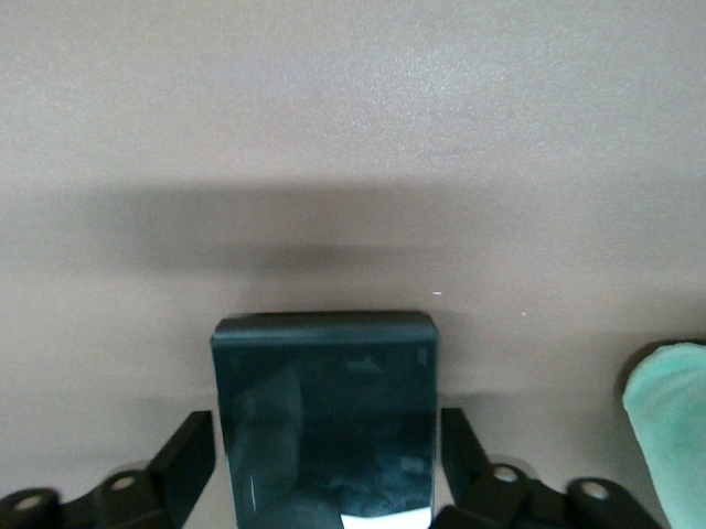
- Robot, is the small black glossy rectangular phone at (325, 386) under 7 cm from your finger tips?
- Yes.
